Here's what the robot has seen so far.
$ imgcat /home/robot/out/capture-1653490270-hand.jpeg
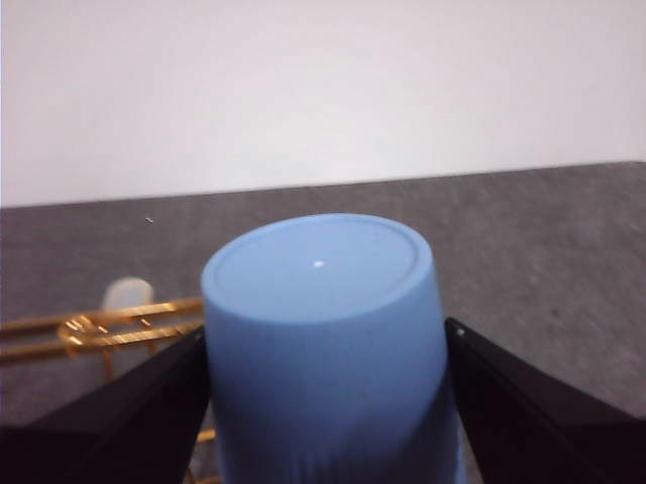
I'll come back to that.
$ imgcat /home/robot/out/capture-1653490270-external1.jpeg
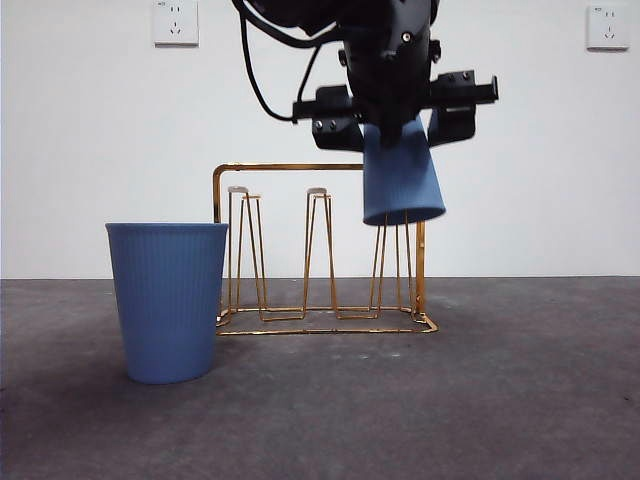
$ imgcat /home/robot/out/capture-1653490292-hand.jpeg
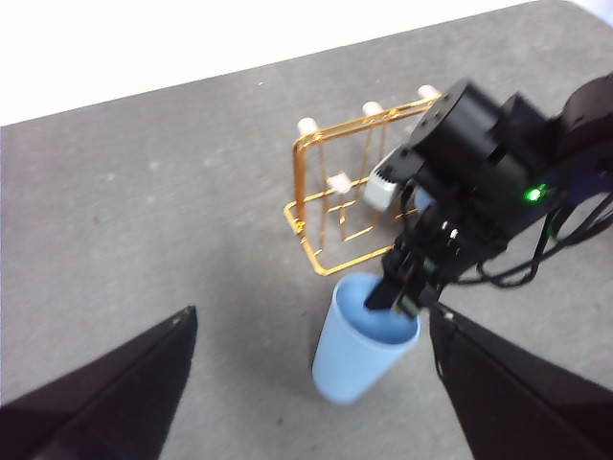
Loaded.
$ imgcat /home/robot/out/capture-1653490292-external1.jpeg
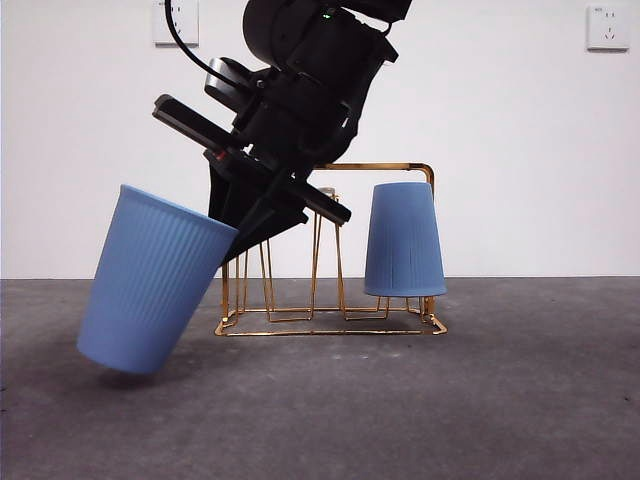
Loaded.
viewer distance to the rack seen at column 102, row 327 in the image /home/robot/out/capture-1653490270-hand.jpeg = 17.5 cm
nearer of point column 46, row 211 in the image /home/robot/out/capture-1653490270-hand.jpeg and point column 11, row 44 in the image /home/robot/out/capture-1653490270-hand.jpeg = point column 11, row 44 in the image /home/robot/out/capture-1653490270-hand.jpeg
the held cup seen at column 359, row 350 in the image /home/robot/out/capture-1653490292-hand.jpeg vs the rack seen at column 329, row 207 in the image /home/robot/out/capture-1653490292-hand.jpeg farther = the rack
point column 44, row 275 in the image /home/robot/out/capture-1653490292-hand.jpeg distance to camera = 57.1 cm
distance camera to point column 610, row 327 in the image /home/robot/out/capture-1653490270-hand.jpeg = 43.4 cm
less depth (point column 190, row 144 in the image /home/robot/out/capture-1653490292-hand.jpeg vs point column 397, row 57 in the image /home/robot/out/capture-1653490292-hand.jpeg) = point column 190, row 144 in the image /home/robot/out/capture-1653490292-hand.jpeg
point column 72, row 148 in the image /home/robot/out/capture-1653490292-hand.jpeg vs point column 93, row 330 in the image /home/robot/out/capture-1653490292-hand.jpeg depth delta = 20.7 cm
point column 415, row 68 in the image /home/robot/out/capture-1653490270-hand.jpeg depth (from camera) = 56.9 cm
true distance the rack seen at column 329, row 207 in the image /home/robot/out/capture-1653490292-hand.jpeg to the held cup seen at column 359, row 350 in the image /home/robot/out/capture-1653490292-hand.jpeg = 30.2 cm
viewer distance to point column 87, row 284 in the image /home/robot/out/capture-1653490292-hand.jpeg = 56.3 cm
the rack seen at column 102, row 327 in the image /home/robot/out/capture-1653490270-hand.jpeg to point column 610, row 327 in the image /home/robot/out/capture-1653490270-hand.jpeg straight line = 43.8 cm
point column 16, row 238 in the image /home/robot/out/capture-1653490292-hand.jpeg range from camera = 61.3 cm
